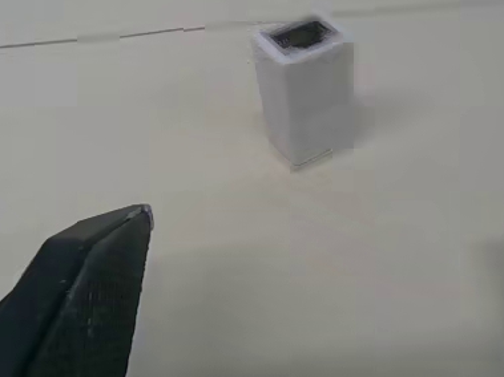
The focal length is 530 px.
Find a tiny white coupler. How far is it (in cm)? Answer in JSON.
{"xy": [306, 56], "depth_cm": 12.4}
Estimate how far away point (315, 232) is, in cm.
13.2
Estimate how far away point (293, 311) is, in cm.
11.1
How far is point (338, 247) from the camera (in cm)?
12.7
